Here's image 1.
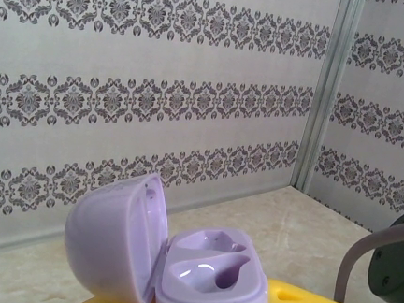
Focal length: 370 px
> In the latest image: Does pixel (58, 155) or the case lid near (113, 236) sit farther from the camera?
pixel (58, 155)
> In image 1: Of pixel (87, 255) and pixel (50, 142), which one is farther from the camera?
pixel (50, 142)
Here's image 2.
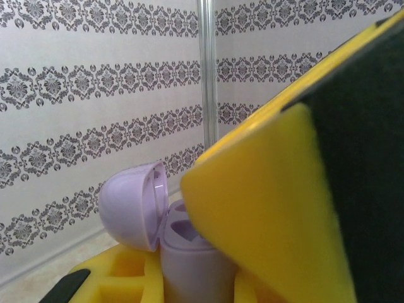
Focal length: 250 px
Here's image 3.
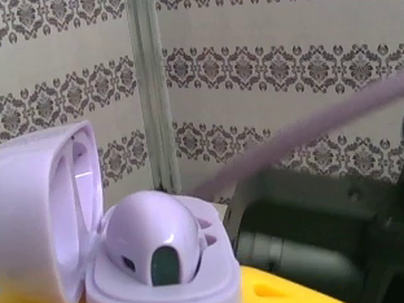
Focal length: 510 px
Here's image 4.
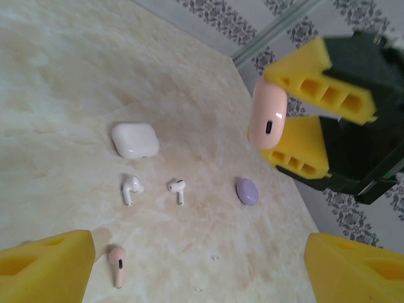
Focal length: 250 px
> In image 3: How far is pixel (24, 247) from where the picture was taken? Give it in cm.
6.7 cm
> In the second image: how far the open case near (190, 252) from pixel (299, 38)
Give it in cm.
66.7 cm
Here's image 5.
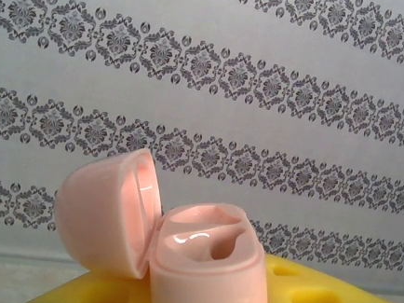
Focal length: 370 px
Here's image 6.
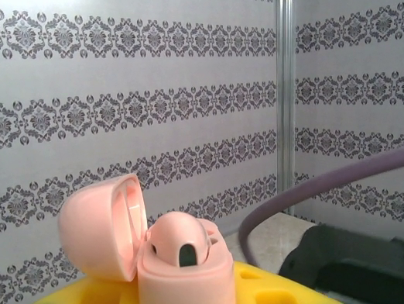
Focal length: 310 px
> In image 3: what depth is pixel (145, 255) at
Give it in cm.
6.9 cm
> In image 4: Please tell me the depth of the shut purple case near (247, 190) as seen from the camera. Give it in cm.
42.7 cm
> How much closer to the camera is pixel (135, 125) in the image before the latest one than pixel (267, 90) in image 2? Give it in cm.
15.4 cm
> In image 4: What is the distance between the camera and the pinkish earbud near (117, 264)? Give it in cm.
21.4 cm
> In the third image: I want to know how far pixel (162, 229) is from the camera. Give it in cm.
7.0 cm
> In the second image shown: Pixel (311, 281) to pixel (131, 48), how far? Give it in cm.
64.2 cm
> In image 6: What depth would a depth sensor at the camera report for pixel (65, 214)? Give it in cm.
6.1 cm
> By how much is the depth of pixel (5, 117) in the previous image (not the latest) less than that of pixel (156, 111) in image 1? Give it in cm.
13.2 cm
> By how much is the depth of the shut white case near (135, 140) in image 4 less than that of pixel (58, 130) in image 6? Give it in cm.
22.8 cm
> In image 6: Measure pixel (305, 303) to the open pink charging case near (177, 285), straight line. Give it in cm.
2.9 cm
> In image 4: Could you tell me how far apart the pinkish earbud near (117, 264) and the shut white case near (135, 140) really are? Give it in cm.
13.4 cm
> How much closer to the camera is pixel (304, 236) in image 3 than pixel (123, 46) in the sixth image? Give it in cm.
36.8 cm
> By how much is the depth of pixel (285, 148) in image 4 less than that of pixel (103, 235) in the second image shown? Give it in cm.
38.7 cm
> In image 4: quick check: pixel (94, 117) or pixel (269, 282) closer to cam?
pixel (94, 117)
